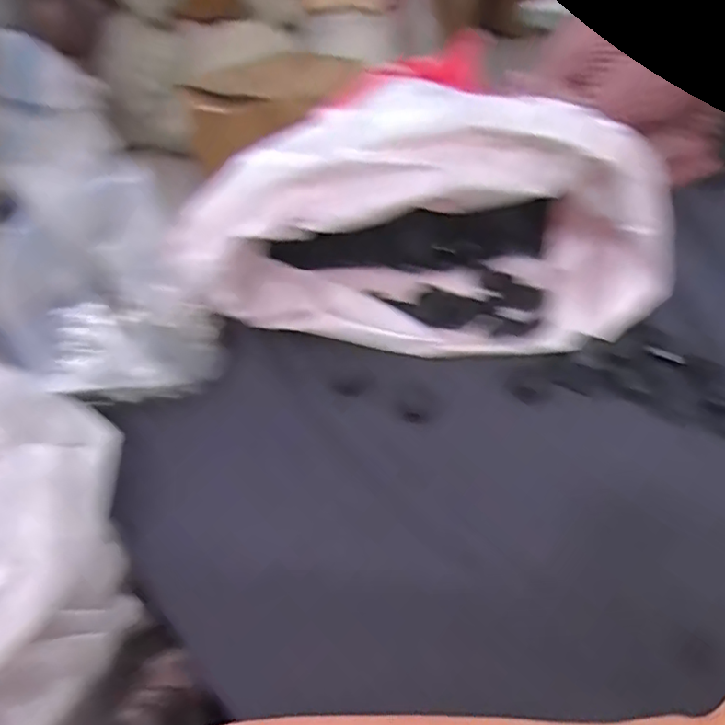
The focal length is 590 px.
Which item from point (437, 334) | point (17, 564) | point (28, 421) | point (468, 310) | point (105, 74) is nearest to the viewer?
point (17, 564)

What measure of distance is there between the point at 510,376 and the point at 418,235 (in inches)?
8.75

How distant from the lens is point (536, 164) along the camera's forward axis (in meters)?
0.492

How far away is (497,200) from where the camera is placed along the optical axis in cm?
52.0

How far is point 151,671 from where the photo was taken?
420 millimetres

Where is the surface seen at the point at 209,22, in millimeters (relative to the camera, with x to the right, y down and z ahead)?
(-645, -1432, 2506)

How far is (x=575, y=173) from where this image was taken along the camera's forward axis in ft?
1.657

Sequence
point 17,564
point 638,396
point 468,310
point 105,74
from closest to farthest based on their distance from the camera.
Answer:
point 17,564 < point 638,396 < point 468,310 < point 105,74

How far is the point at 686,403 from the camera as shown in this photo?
51.7cm

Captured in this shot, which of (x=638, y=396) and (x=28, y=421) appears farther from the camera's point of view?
(x=638, y=396)

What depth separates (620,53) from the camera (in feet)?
2.441

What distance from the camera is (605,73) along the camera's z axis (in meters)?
0.737

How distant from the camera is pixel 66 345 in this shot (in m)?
0.536

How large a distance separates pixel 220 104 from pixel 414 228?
140.8cm

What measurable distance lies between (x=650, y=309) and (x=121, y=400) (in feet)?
1.671

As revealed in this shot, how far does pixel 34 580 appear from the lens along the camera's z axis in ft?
1.220

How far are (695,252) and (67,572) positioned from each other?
0.703 metres

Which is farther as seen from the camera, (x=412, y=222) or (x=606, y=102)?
(x=606, y=102)

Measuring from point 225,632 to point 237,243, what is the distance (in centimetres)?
30.1

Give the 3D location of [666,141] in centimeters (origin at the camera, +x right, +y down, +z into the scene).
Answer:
(40.7, -29.6, 79.6)

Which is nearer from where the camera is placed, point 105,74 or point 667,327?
point 667,327

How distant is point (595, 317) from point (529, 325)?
0.063m

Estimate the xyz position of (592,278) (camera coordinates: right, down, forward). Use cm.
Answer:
(23.7, -8.7, 61.3)
